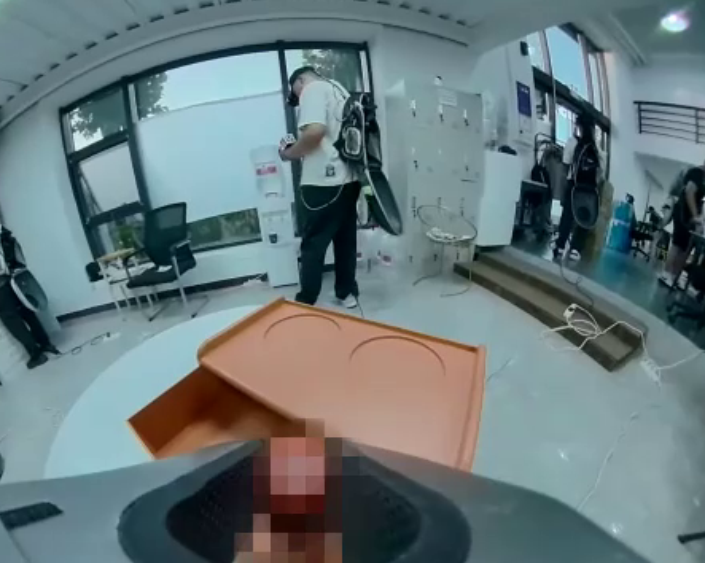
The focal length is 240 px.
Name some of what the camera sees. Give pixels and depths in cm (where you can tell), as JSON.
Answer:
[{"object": "box", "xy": [342, 355], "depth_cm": 21.9}, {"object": "bottle", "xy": [298, 476]}]

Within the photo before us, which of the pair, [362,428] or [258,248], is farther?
[258,248]

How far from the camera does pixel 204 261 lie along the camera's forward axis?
7.687 ft

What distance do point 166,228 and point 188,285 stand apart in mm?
765

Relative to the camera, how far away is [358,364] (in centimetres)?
20.9

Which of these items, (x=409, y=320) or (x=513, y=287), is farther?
(x=513, y=287)

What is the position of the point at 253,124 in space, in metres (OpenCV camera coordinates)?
(-0.991, -1.777, 2.349)

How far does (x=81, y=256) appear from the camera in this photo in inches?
70.95

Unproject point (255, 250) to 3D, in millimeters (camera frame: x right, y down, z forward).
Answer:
(-1036, -362, 2489)

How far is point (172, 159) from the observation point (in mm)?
2162

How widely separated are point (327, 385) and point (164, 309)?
2.634m

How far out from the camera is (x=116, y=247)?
2.180m

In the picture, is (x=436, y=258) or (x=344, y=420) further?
(x=436, y=258)

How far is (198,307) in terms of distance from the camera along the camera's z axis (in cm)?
201.9

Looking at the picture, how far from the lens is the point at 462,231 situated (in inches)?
100.40

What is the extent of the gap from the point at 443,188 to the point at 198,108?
106.83 inches

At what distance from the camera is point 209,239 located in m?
2.592

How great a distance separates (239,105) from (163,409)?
3.109 metres
